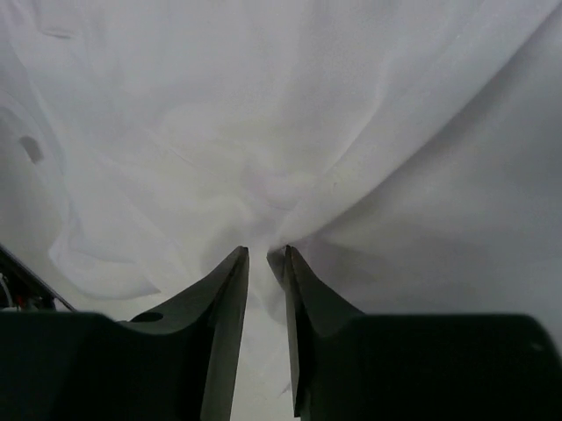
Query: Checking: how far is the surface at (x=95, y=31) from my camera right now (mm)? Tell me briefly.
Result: 218 mm or so.
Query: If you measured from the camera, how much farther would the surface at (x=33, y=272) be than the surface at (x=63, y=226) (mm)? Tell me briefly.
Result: The surface at (x=33, y=272) is 105 mm farther back.
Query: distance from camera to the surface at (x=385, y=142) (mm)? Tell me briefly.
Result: Approximately 133 mm.
